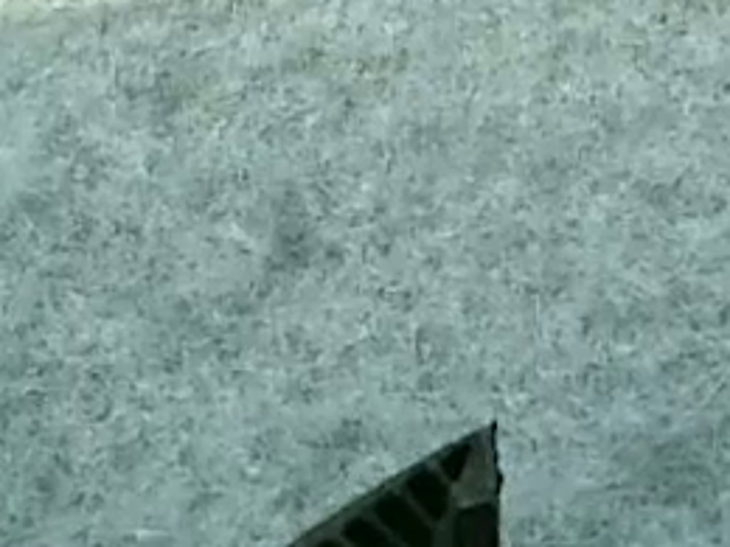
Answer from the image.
For this image, determine the depth of pixel (428, 203). (Unit: mm) -> 175
I'd like to know the distance between pixel (428, 203) and pixel (560, 506). (Unit: mm) -> 46
How far from the camera would you say pixel (439, 186) is (mm)? -> 176
I need the actual distance from pixel (621, 223) to pixel (557, 290), not the on-screen one. (Unit: mm) -> 12
What distance is there between pixel (512, 315) and pixel (439, 186) (mm)? -> 22
